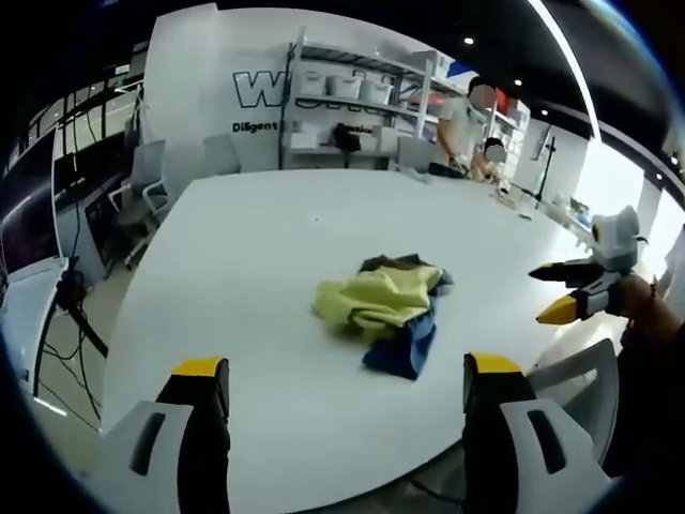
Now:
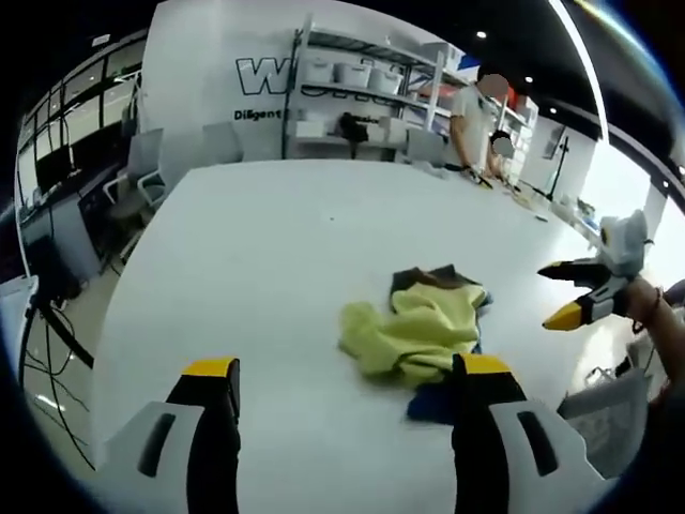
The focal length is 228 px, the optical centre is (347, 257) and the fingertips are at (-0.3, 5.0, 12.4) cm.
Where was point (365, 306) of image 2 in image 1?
[335, 283]
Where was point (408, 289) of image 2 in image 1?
[373, 270]
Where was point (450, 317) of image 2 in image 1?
[397, 285]
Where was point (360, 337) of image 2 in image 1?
[327, 302]
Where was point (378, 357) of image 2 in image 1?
[339, 314]
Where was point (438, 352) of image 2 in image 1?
[386, 311]
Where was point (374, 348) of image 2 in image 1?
[336, 308]
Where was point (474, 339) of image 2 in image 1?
[423, 307]
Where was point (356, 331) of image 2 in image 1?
[325, 298]
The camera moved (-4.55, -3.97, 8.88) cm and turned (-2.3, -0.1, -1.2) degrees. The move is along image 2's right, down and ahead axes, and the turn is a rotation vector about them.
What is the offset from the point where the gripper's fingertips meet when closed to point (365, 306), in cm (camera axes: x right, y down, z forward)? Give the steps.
In image 1: (335, 283)
Lens distortion: small
Without the rotation = (335, 283) rotated by (2.3, 0.1, 1.2) degrees = (335, 274)
Parallax in y = 274 - 306 = -32 px
Pixels from centre = 274 - 257 = 17 px
Depth = (focal length * move down - pixels from centre * move ahead) / parallax = (228 * (-3.97) - 17 * 8.88) / (-32) = (-905.16 - 150.96) / (-32) = -1056.12 / (-32) = 33.0 cm
Right of the camera ≈ 2.7 cm
Down from the camera ≈ 7.3 cm
Offset = (right, down, depth) - fingertips = (2.7, 7.3, 33.0) - (-0.3, 5.0, 12.4) = (3.0, 2.3, 20.6) cm
Between the fingers? no
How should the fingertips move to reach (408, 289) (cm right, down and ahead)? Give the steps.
In image 1: (373, 270)
Lens distortion: small
Without the rotation = (373, 270) rotated by (2.3, 0.1, 1.2) degrees = (373, 261)
Parallax in x = 373 - 408 = -35 px
Pixels from centre = 373 - 347 = 26 px
Depth = (focal length * move right - pixels from centre * move ahead) / parallax = (228 * (-4.55) - 26 * 8.88) / (-35) = (-1037.4 - 230.88) / (-35) = -1268.28 / (-35) = 36.2 cm
Right of the camera ≈ 10.0 cm
Down from the camera ≈ 5.4 cm
Offset = (right, down, depth) - fingertips = (10.0, 5.4, 36.2) - (-0.3, 5.0, 12.4) = (10.3, 0.4, 23.8) cm
Between the fingers? no
